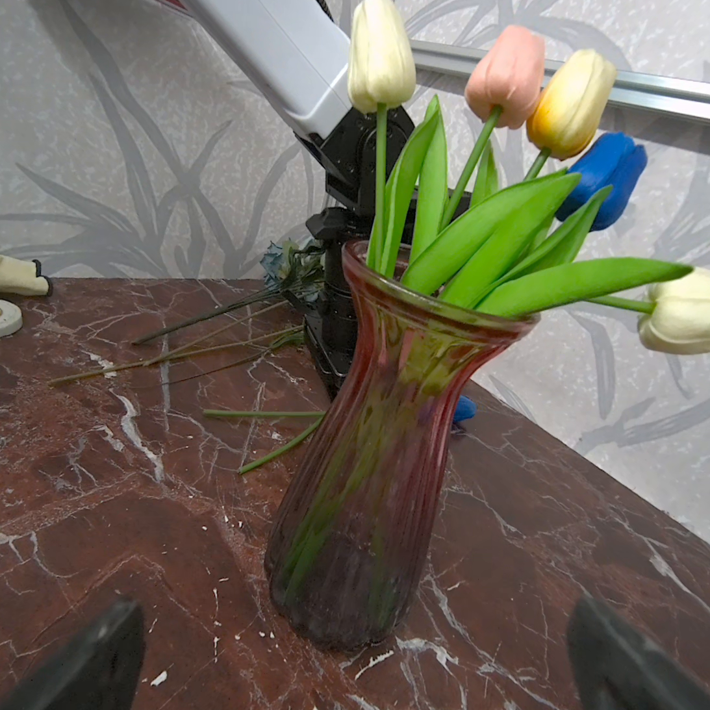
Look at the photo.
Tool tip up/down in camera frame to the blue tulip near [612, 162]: up
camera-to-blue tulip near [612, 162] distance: 208 millimeters
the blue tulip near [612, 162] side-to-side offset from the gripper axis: right by 127 millimeters
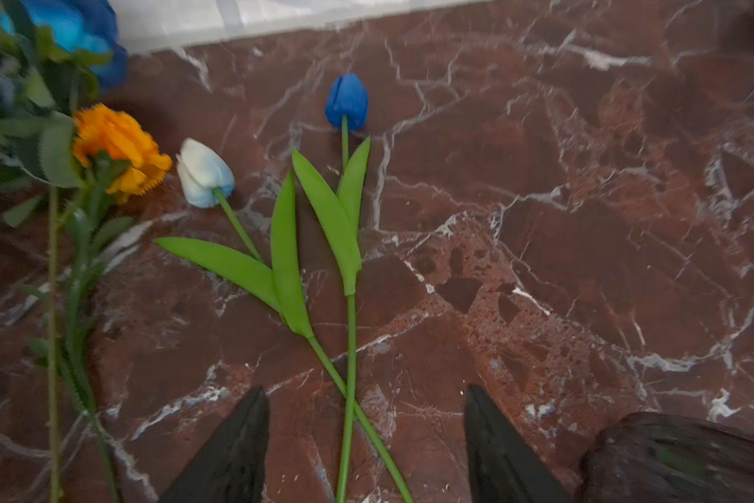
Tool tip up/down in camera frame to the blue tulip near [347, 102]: up
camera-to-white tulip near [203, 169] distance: 237 millimeters
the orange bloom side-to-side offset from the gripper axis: left by 164 millimeters
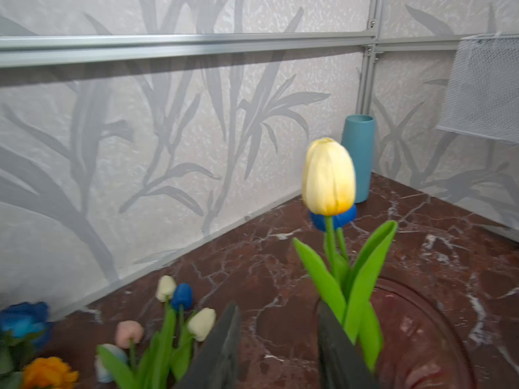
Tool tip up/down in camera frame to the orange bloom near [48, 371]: down
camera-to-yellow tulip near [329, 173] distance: 130 millimeters
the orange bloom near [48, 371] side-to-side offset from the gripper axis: left by 298 millimeters
